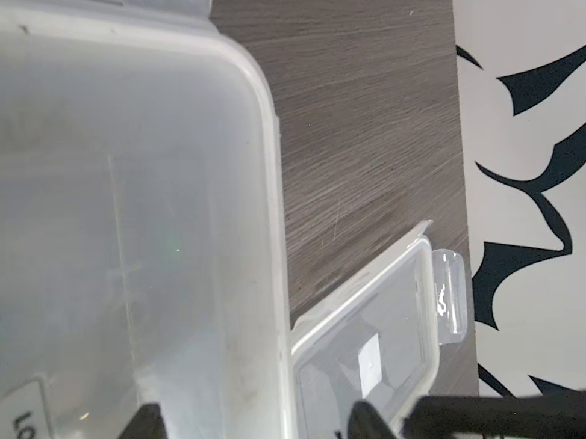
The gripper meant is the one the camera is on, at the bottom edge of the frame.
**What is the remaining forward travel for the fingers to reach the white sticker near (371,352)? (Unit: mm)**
around 169 mm

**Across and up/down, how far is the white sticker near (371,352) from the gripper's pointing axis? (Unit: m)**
right: 0.098 m and down: 0.154 m

